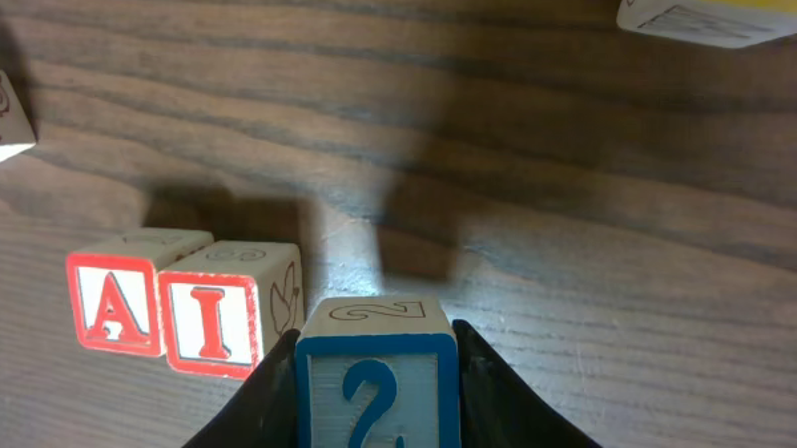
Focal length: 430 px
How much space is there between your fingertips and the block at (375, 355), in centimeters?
1.1 cm.
